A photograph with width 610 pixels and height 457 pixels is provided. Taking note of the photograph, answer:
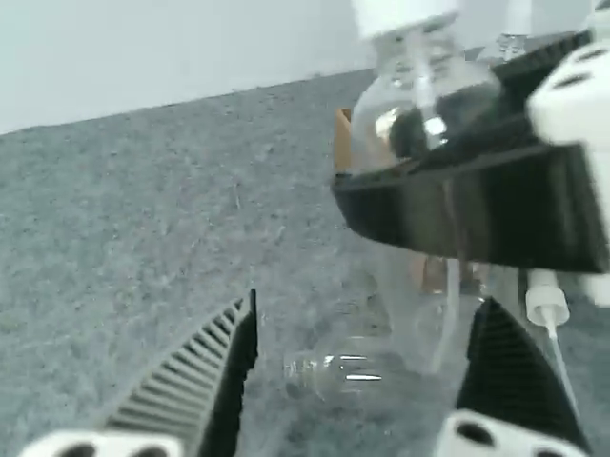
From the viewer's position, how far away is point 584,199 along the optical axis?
6.1cm

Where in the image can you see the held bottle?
(419, 106)

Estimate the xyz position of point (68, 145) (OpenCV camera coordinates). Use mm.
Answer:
(-191, -70, 350)

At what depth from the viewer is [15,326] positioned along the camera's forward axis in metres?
0.253

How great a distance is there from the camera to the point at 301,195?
0.304 meters

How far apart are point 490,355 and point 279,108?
306mm

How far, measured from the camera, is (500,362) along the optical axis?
94mm

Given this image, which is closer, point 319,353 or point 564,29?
point 319,353

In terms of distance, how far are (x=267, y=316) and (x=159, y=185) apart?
0.446 feet

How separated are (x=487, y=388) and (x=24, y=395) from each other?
0.784 ft

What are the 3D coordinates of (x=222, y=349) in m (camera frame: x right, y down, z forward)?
(-0.019, 0.028, 0.101)

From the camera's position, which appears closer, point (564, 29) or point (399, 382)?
point (399, 382)

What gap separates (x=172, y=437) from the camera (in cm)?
7.3

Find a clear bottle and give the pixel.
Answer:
(348,366)

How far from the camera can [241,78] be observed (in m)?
0.440

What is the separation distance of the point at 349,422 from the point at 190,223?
0.162 metres

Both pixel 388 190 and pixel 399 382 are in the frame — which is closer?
pixel 388 190

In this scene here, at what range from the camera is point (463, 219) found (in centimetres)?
7.3

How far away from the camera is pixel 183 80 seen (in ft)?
1.394
